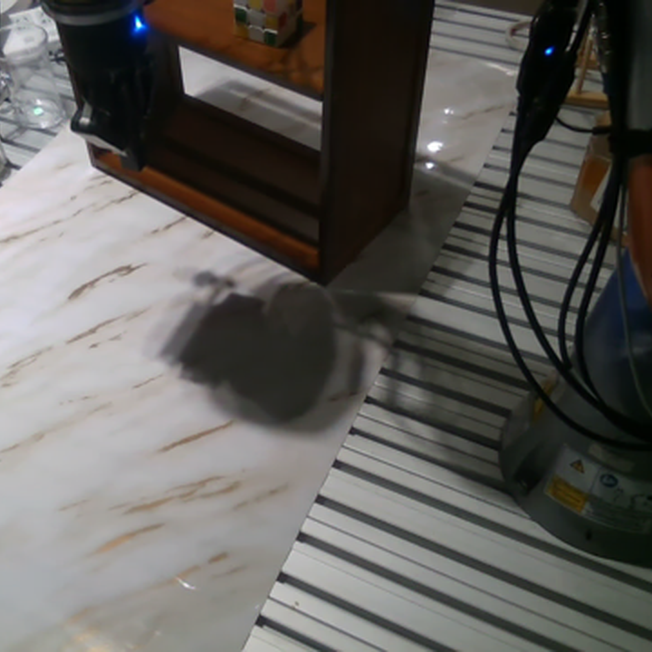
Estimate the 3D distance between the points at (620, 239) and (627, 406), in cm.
18.8
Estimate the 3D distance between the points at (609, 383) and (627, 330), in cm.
4.5
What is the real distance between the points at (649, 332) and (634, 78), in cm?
16.4
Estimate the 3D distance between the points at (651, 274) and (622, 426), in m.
0.201
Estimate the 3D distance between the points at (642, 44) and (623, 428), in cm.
32.3
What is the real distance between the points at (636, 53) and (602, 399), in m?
0.300
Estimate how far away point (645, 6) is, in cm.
46.8
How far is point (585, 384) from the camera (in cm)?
69.2
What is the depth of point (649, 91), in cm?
48.5
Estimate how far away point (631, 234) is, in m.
0.522
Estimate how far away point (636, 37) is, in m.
0.482
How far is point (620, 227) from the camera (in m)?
0.533
